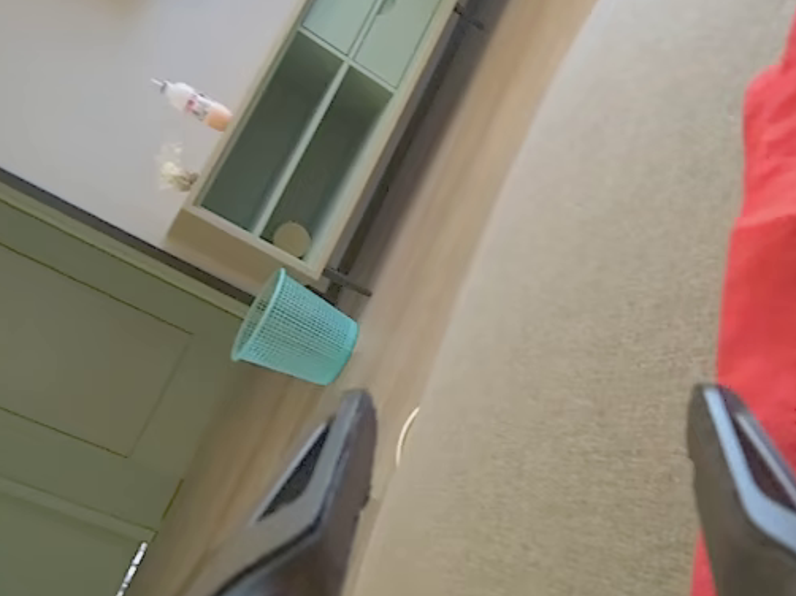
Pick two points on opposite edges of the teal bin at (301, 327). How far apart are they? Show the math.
True size ~ 21.0 cm
Endpoints: (281, 372), (316, 296)
Size in pixels = sqrt((316 - 281)**2 + (372 - 296)**2) = 84 px
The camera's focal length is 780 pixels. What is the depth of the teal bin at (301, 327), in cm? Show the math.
Distance = focal length * true size / size in pixels = 780 * 21.0 / 84 = 195.0 cm
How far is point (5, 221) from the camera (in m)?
2.558
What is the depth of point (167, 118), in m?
2.219
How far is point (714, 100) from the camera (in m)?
0.277
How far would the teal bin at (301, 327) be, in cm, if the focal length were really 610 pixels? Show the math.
Distance = focal length * true size / size in pixels = 610 * 21.0 / 84 = 152.5 cm
